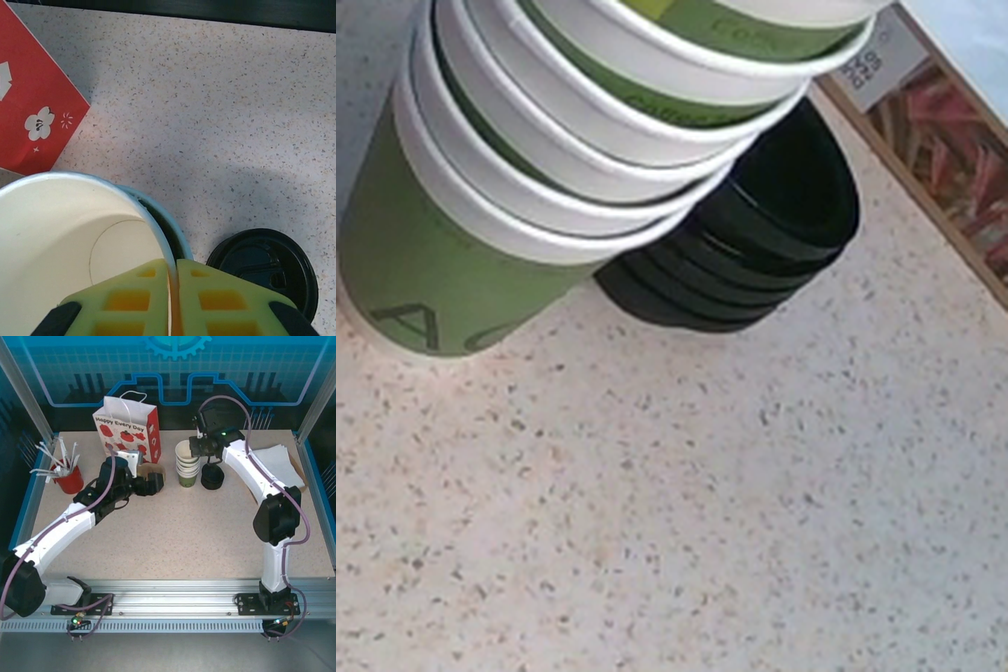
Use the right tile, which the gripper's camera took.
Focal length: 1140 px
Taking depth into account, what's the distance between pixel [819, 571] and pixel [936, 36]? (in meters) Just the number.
0.252
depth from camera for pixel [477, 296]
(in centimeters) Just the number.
30.5
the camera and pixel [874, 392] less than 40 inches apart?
yes
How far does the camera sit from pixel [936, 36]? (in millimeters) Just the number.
524
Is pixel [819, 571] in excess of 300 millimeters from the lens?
yes
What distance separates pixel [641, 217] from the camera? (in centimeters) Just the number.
26.5
